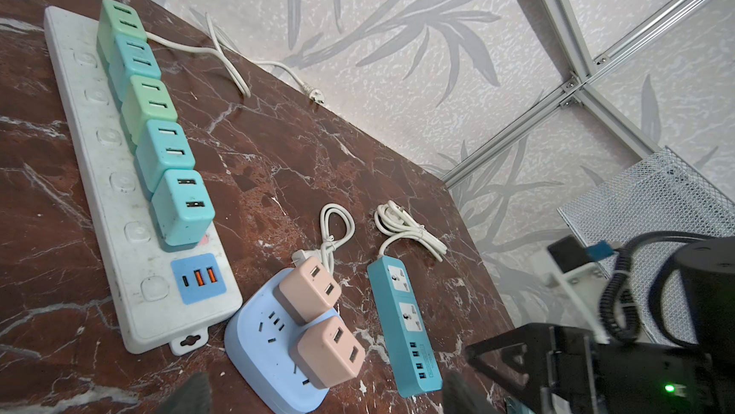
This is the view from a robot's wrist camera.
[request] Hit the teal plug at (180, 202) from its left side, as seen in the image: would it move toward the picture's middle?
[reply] yes
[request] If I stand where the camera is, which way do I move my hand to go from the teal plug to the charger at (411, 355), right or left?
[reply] right
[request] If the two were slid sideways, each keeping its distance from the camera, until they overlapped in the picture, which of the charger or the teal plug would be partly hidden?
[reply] the charger
